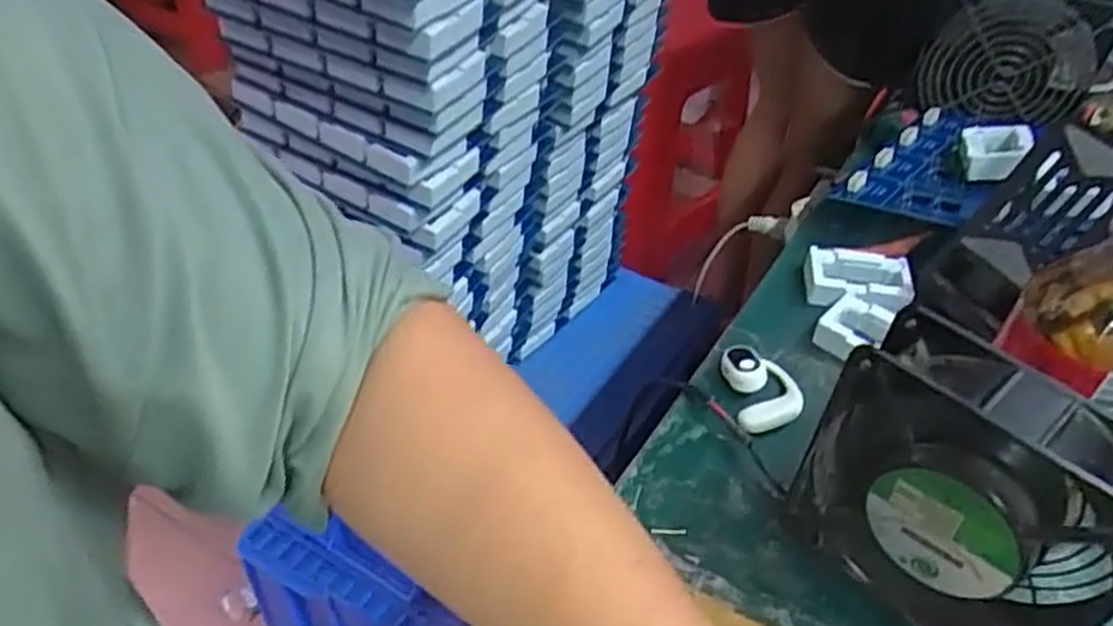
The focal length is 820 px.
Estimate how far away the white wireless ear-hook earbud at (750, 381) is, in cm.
44.3
